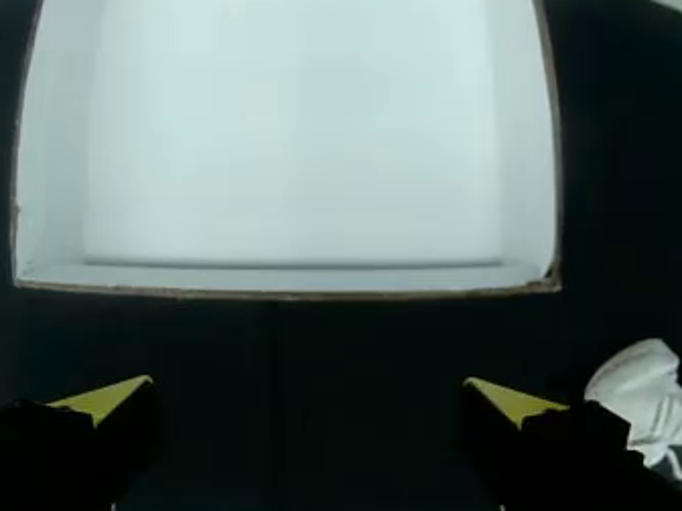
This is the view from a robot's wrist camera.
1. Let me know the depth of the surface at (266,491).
0.365 meters.
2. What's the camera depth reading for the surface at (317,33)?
0.334 meters.
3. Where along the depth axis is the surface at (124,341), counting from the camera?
0.345 meters.
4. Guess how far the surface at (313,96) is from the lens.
0.339 meters.
